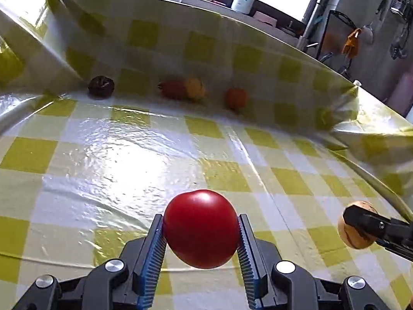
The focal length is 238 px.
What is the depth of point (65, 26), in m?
0.320
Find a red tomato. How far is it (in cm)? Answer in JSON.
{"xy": [200, 228], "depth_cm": 10.0}
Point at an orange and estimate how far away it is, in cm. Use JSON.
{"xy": [236, 99], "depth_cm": 45.7}
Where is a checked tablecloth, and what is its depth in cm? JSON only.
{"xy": [109, 178], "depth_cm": 22.2}
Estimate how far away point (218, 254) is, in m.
0.100
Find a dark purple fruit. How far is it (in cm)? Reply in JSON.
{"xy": [101, 87], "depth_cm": 34.0}
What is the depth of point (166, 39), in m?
0.407
